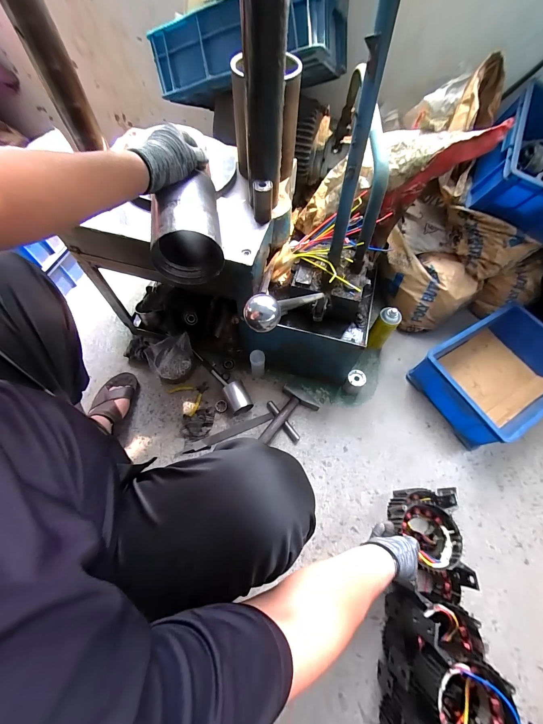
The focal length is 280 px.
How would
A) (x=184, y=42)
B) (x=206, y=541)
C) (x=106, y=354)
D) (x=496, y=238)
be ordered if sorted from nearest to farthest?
(x=206, y=541) < (x=184, y=42) < (x=496, y=238) < (x=106, y=354)

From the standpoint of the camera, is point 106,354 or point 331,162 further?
point 106,354

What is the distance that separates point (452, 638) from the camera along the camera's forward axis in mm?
561

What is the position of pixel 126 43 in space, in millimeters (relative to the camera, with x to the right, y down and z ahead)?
(-463, -1013, 902)

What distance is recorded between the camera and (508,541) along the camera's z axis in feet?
2.433

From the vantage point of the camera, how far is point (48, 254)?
3.057 feet

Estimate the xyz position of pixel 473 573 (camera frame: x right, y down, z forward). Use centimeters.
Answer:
(40.6, 42.6, 57.0)

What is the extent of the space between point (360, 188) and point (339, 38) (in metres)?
0.407

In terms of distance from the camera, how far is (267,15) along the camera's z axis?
39.4 cm

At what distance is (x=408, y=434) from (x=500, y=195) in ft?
2.273

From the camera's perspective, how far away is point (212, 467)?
1.058 ft

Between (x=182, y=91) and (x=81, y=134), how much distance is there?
1.011ft

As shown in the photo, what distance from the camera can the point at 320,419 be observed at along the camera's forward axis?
2.853 ft

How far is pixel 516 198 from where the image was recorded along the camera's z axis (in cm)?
73.6

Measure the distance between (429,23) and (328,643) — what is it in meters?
1.189

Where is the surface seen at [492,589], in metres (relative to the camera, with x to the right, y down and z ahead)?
(0.550, 0.566, 0.705)

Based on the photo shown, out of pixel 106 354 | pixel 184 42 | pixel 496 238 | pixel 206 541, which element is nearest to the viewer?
pixel 206 541

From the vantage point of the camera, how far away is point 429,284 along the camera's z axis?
0.890 metres

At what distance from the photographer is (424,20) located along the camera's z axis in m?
0.643

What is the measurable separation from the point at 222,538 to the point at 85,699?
158 millimetres

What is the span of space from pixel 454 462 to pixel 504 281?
63.4cm

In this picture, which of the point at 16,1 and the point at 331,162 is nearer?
the point at 16,1
